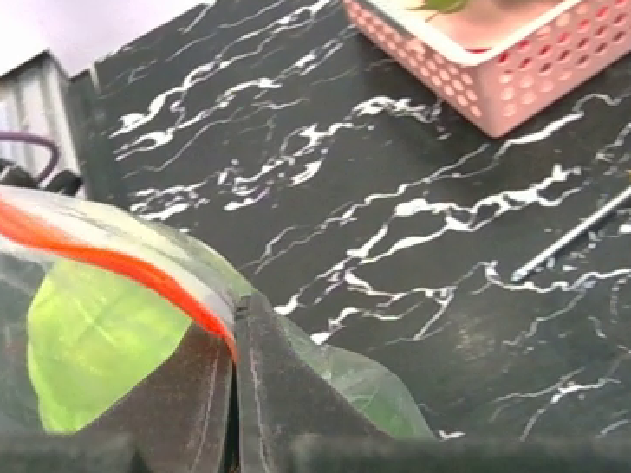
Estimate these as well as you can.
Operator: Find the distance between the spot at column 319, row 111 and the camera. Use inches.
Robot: The spot at column 319, row 111 appears at a camera distance of 23.3 inches.
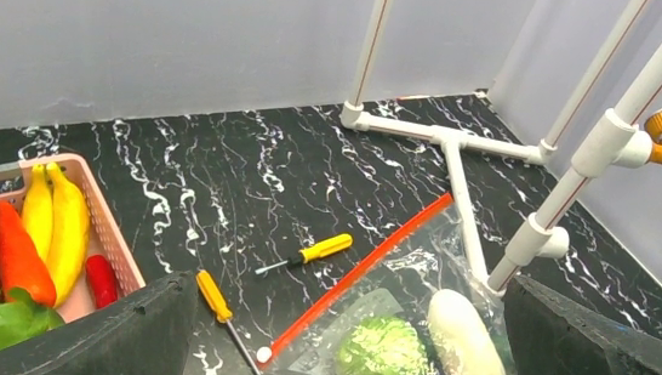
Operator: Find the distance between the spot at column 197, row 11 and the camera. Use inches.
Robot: The spot at column 197, row 11 appears at a camera distance of 30.4 inches.
